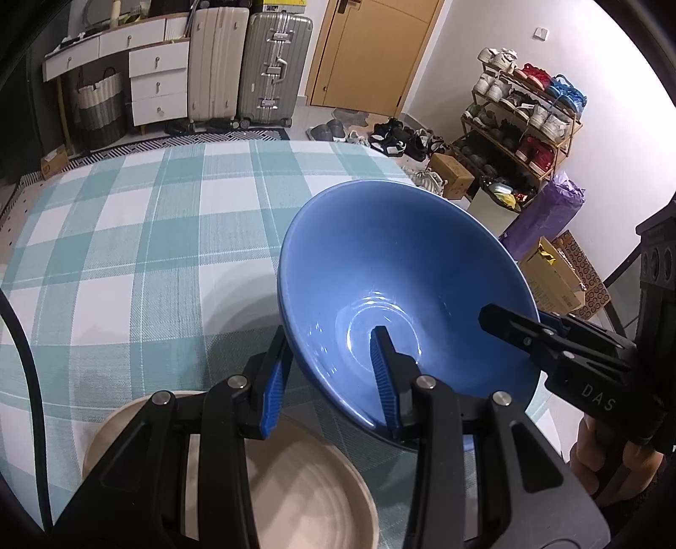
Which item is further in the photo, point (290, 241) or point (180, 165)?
point (180, 165)

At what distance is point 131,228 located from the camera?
0.929 ft

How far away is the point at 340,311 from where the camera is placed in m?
0.19

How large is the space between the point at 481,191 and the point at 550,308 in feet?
2.54

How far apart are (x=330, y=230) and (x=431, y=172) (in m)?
1.62

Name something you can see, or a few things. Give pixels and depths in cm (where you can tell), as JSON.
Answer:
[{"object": "big glossy blue ceramic bowl", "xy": [401, 274], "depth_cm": 21.0}, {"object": "round beige ceramic plate", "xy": [295, 486]}, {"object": "teal-and-white checked tablecloth", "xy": [127, 253], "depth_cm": 25.9}]

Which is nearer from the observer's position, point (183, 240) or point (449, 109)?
point (183, 240)

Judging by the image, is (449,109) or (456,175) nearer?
(456,175)

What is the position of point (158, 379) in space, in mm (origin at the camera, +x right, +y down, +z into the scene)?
(-166, 110, 189)

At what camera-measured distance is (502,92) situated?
1.19 m

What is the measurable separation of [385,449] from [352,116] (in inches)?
96.61

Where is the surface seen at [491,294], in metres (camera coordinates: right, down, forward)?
(0.137, 0.025, 0.189)

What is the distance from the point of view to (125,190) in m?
0.32

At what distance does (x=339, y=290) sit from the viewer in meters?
0.19

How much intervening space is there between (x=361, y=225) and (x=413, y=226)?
48 millimetres

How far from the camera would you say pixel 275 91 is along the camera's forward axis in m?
1.48

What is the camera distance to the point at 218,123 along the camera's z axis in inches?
60.36

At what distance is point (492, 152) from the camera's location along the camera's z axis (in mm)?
1569
